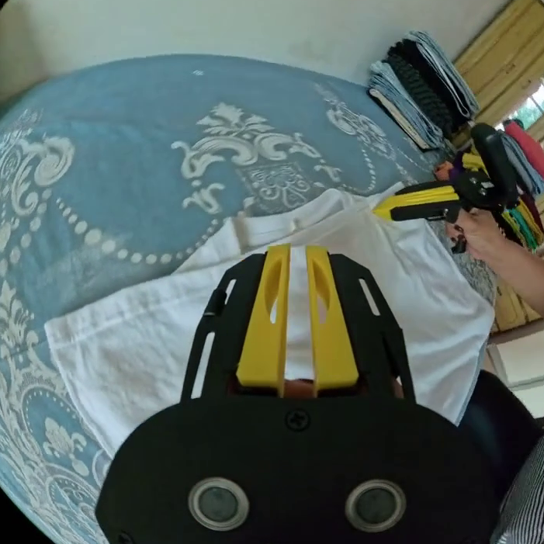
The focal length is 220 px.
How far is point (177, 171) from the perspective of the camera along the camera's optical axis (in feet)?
0.833

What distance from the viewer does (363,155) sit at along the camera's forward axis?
1.418ft

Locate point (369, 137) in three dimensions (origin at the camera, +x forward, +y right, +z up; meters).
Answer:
(0.492, 0.265, 0.372)

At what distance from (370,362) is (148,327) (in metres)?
0.181

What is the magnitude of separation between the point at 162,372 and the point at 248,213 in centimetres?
20.0

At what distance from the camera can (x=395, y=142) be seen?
55.6 cm

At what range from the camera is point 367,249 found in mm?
302

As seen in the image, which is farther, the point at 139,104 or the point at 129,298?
the point at 139,104

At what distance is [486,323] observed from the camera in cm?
30.7

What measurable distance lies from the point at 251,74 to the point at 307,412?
648 mm

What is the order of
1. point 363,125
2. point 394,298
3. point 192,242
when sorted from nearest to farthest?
point 192,242 → point 394,298 → point 363,125

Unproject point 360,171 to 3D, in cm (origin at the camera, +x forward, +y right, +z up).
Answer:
(39.8, 18.1, 20.8)

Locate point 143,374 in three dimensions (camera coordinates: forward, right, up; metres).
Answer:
(0.161, -0.112, -0.089)

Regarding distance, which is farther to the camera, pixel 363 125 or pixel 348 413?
pixel 363 125

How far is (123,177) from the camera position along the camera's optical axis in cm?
22.4

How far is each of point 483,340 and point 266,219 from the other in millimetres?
489

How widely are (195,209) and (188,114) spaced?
19.9 cm

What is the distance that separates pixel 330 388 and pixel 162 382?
0.164 m

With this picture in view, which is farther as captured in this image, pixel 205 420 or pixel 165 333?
pixel 165 333

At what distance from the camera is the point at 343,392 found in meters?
0.062

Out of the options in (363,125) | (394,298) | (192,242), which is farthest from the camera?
(363,125)

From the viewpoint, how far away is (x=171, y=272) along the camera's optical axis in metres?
0.213

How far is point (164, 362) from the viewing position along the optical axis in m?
0.172
